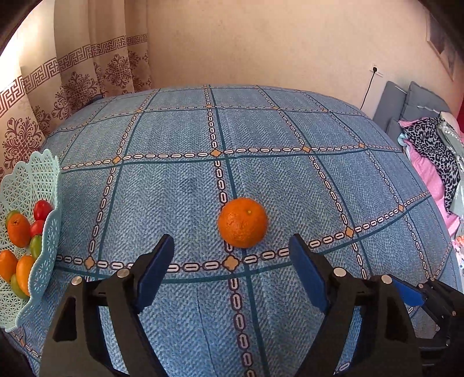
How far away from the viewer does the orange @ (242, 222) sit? 4.9 inches
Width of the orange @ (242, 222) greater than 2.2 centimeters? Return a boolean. true
